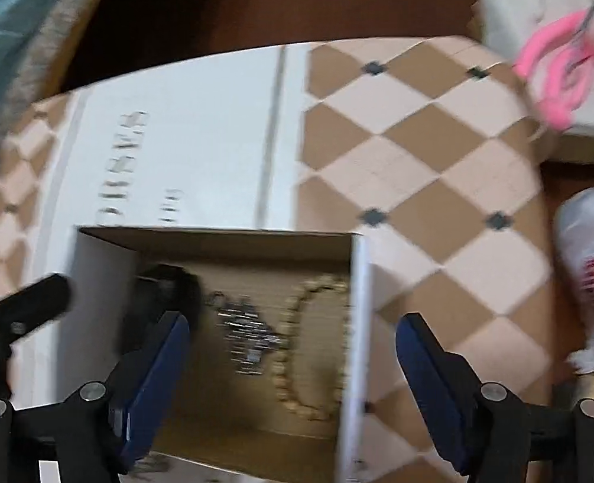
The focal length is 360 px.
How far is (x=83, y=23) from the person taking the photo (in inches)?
21.24

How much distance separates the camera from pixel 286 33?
0.839m

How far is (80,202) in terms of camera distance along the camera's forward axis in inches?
11.44

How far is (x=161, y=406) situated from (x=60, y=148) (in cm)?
34.4

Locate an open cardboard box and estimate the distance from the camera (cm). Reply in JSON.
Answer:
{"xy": [357, 343], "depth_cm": 14.8}

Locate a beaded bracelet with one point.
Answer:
(315, 348)

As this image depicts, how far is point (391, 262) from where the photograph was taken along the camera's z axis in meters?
0.222

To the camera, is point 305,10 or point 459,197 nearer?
point 459,197

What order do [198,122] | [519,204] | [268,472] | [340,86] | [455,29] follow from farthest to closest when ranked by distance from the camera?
[455,29]
[198,122]
[340,86]
[519,204]
[268,472]

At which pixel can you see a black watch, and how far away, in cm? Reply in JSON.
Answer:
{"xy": [162, 295], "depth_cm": 20.7}

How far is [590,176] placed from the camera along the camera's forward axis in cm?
57.1

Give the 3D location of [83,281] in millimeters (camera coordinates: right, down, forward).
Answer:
(-137, 27, 205)

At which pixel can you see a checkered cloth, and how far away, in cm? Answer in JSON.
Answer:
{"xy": [419, 153], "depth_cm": 23.3}

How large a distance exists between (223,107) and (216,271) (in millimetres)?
133

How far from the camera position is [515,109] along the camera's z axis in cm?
22.2

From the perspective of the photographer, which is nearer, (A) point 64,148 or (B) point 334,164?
(B) point 334,164

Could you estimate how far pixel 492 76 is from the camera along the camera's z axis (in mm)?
232

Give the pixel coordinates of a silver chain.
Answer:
[247, 331]

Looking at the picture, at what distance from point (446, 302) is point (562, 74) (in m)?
0.519

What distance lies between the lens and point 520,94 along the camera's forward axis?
22.8 cm

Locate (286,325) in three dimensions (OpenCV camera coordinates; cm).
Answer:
(-0.7, 5.3, 22.3)

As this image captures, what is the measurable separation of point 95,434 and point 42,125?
0.414 metres
